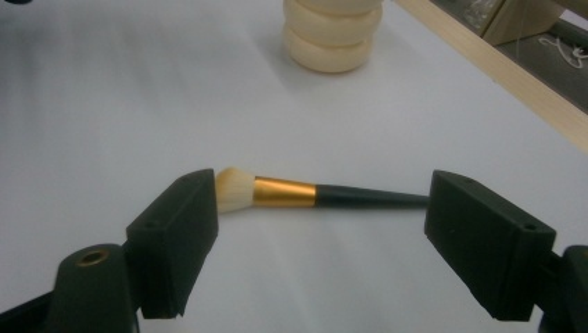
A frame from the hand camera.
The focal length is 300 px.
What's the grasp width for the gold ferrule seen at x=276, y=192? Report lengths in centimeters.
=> About 2 cm, judging by the image.
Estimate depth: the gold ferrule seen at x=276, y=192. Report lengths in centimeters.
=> 22 cm from the camera.
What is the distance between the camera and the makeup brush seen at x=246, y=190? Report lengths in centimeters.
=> The camera is 22 cm from the makeup brush seen at x=246, y=190.
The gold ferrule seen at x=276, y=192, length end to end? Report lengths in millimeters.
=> Best guess, 46 mm.
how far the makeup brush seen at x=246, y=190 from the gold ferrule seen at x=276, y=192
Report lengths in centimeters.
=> Straight line: 2 cm.
